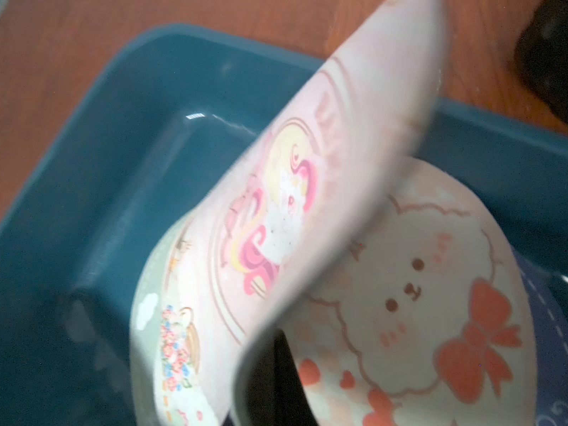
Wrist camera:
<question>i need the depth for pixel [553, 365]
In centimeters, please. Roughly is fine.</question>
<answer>14 cm</answer>
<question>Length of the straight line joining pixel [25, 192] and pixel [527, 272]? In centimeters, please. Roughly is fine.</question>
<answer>30 cm</answer>
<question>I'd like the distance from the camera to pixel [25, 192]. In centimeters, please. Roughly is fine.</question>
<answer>14 cm</answer>
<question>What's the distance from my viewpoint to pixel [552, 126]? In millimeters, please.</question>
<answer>165 mm</answer>
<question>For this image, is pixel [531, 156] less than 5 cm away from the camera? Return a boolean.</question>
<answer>False</answer>
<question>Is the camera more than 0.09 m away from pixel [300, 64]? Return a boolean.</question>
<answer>True</answer>
